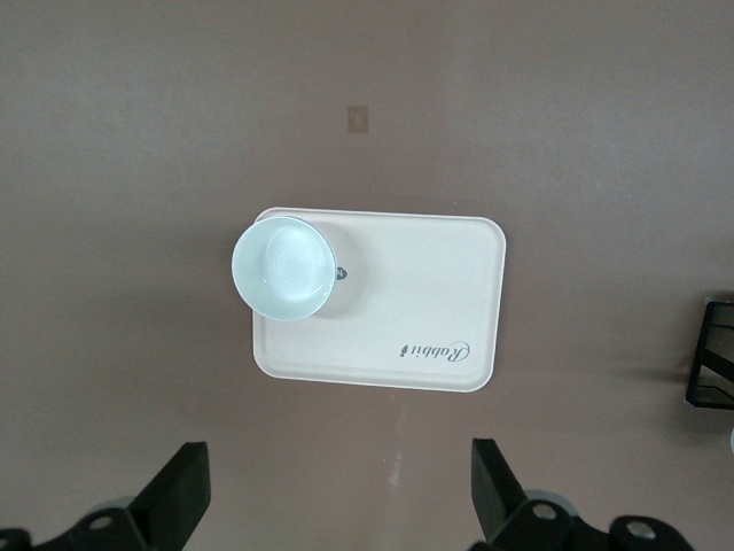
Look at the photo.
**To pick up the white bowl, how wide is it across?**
0.121 metres

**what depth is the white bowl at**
0.539 metres

